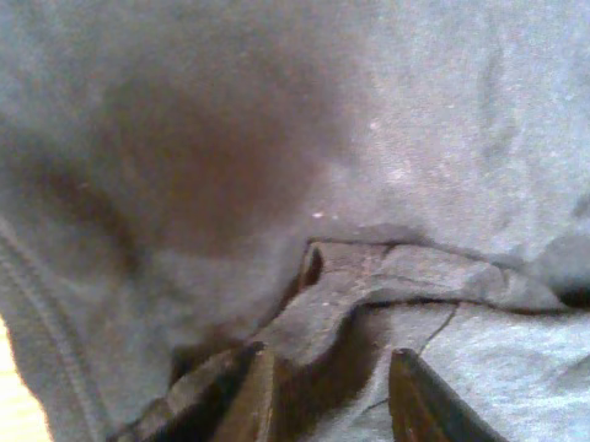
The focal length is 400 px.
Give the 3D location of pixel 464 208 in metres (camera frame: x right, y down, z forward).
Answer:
(0.051, -0.004, 0.116)

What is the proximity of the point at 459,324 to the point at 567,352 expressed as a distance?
0.039 metres

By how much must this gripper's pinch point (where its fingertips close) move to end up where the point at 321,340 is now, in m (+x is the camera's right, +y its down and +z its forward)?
(0.000, 0.003, 0.028)

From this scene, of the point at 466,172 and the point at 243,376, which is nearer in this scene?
the point at 243,376

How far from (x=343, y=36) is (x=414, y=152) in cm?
3.8

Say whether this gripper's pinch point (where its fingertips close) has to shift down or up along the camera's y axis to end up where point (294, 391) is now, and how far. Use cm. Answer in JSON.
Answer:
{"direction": "down", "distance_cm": 2.0}

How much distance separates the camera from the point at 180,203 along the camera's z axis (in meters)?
0.120

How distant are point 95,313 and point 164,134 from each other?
0.200 ft

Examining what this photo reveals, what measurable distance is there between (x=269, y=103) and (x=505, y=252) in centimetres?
8.5

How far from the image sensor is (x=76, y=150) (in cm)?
11.6

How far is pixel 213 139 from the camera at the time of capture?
0.378ft

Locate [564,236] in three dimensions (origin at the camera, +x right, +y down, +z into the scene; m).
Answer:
(0.086, 0.005, 0.119)

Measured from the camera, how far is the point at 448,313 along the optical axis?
11.6 centimetres

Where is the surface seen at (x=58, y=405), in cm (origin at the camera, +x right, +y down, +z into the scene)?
(-7.8, 6.2, 14.0)

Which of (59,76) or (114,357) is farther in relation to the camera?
(114,357)

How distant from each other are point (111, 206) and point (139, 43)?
0.046m

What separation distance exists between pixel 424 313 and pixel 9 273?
125 millimetres

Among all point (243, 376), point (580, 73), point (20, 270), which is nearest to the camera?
point (243, 376)

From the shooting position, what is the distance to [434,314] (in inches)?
4.58

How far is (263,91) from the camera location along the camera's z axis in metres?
0.112

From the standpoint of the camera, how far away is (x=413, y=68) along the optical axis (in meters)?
0.109

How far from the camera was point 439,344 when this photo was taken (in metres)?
0.118

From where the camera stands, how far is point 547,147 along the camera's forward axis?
11.1 cm

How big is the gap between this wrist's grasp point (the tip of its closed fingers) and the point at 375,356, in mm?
28

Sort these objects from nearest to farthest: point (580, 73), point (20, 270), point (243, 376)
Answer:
point (243, 376)
point (580, 73)
point (20, 270)

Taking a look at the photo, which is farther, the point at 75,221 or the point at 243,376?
the point at 75,221

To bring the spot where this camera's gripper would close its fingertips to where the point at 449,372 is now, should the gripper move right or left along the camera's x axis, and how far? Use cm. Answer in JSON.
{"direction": "right", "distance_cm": 4.1}
